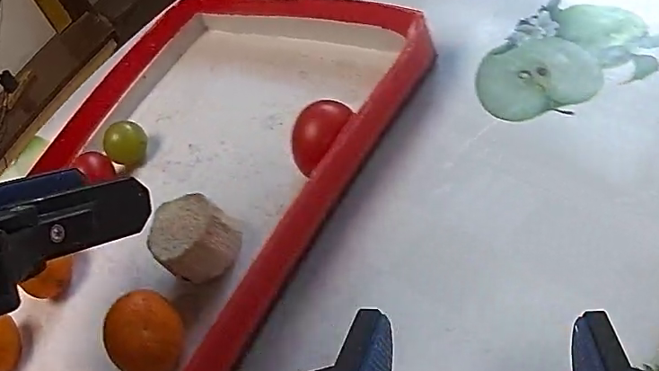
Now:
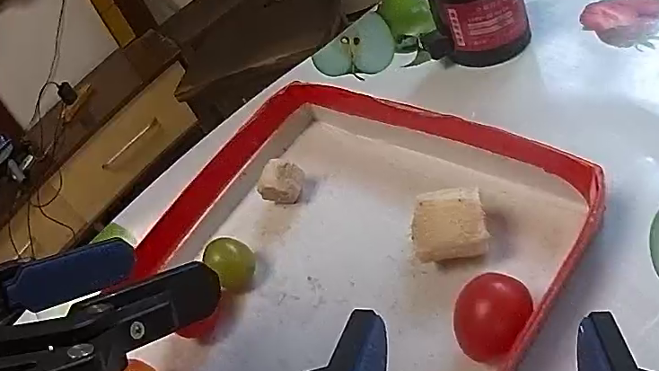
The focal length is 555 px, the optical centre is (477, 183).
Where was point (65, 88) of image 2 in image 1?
[6, 76]
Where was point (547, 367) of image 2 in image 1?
[377, 182]
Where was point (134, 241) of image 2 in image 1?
[47, 143]
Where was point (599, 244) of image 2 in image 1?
[430, 85]
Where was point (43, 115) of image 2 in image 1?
out of view
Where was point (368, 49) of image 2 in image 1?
out of view
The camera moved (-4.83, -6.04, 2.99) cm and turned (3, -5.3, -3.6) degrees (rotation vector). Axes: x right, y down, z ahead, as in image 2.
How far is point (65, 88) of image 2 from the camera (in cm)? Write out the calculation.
Match in image 1: (6, 76)
Lens distortion: too large to triangulate
Estimated depth ~ 145.1 cm
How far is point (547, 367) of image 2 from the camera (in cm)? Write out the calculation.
Match in image 1: (377, 182)
Lens distortion: too large to triangulate
Estimated depth ~ 20.6 cm
